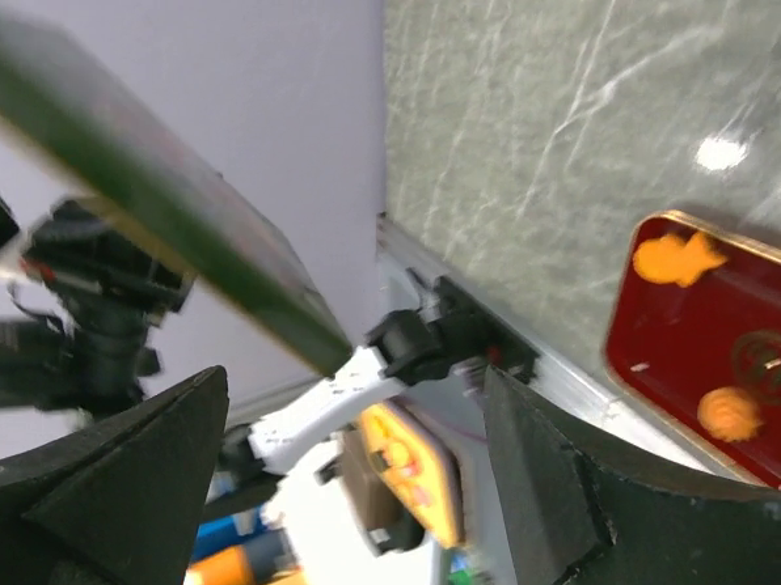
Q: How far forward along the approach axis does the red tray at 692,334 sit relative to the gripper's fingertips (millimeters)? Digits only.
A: 164
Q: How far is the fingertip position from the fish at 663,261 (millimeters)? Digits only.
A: 337
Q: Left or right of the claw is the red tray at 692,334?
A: right
